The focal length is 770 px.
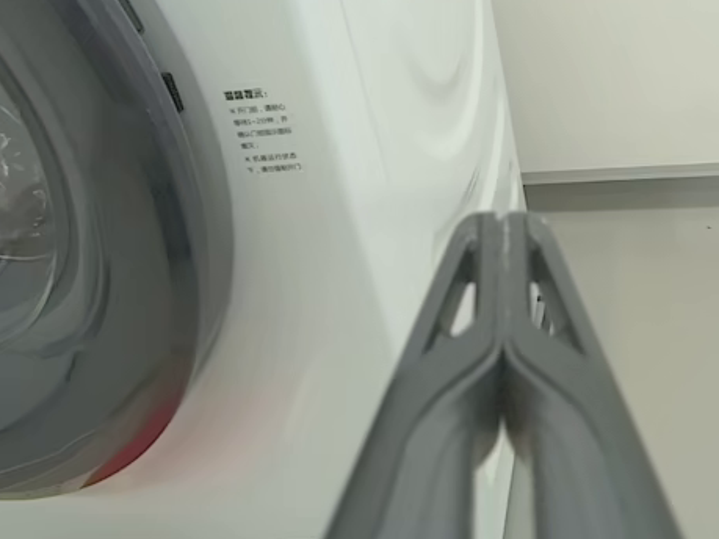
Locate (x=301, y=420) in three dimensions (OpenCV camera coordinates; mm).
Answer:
(-33, 85, 446)

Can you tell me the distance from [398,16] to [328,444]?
247 mm

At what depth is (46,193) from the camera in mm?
415

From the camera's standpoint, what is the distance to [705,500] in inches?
22.65

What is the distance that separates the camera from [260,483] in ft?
1.594

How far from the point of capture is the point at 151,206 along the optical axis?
357 mm

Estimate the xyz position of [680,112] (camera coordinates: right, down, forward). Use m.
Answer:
(0.356, -0.176, 0.814)

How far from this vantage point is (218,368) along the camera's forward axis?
44.2 centimetres

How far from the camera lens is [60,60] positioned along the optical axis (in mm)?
338

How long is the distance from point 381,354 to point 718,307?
1.668 ft

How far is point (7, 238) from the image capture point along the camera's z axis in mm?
461

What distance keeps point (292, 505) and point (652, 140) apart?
59.3 cm

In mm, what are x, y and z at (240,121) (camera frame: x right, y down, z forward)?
(-55, -68, 357)

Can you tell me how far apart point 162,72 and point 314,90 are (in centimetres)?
6.5

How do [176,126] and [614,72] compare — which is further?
[614,72]

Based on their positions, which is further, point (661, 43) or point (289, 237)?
point (661, 43)

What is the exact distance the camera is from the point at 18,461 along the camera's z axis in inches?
18.87

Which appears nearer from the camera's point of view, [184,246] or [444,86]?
[184,246]

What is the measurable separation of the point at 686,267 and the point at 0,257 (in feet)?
2.256

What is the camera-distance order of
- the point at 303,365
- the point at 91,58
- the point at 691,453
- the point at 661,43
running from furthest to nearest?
1. the point at 661,43
2. the point at 691,453
3. the point at 303,365
4. the point at 91,58

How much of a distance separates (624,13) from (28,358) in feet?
2.118

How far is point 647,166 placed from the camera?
2.862 feet

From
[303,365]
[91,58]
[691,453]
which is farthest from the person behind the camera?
[691,453]
